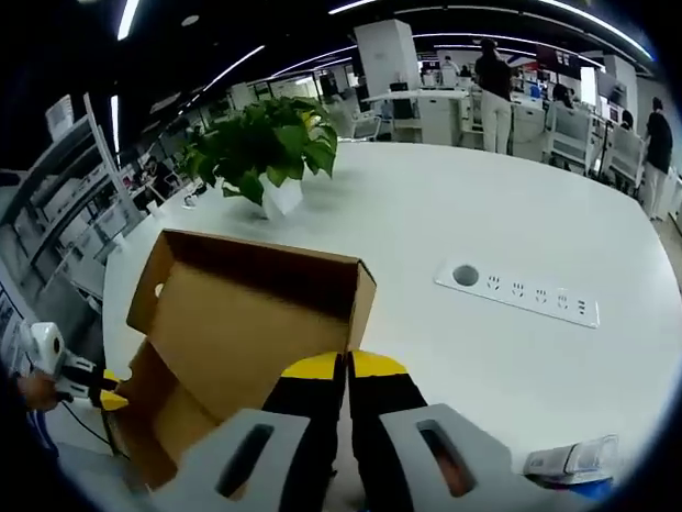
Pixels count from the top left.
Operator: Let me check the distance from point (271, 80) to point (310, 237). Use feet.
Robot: About 19.5 feet
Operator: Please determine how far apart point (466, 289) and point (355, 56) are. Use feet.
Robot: About 18.9 feet
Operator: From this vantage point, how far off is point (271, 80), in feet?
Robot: About 14.1 feet
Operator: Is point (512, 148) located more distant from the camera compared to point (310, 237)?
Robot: Yes
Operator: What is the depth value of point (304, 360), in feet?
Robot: About 0.3 feet
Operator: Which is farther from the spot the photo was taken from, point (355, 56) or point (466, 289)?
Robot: Point (355, 56)
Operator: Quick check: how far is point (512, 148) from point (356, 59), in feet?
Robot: About 13.7 feet
